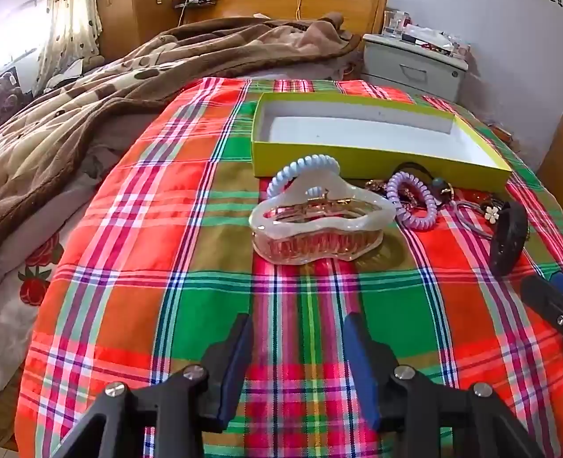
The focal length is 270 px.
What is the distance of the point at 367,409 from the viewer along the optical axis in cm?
6.7

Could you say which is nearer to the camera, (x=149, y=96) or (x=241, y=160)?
(x=241, y=160)

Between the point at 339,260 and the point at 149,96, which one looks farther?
the point at 149,96

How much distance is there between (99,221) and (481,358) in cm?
30.7

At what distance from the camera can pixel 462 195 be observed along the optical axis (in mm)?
235

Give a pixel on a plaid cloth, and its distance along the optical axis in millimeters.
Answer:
(301, 291), 159 millimeters

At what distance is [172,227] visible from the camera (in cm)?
19.5

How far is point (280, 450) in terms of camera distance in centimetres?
9.6

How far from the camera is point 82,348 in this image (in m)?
0.123

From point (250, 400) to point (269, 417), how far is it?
13mm

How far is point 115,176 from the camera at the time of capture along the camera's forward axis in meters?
0.247

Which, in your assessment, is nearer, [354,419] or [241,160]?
[354,419]

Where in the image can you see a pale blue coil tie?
[301,167]

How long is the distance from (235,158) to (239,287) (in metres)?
0.149

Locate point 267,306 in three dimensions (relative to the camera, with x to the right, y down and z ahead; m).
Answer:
(-0.008, 0.044, 0.152)

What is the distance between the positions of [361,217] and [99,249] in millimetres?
192

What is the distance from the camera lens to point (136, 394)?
6.5 centimetres

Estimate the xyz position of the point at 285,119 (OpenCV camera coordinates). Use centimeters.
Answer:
(0.4, -13.9, 32.8)

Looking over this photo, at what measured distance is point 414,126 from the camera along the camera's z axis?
339mm
